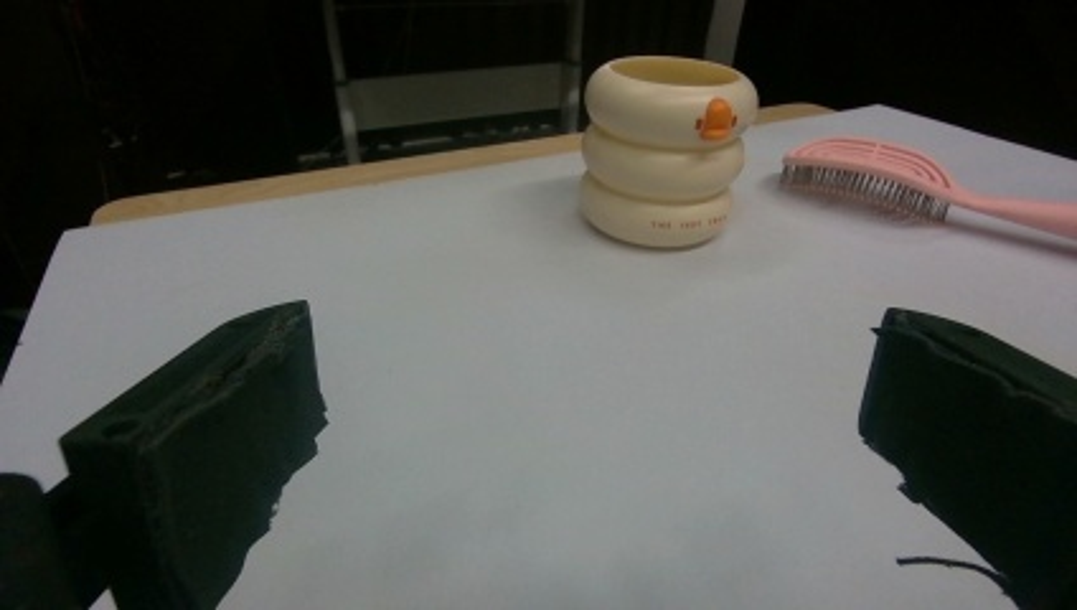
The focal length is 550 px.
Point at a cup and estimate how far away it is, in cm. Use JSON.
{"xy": [671, 151], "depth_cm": 31.3}
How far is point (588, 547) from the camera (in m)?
0.18
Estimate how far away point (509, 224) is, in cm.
37.5
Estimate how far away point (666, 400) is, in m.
0.24
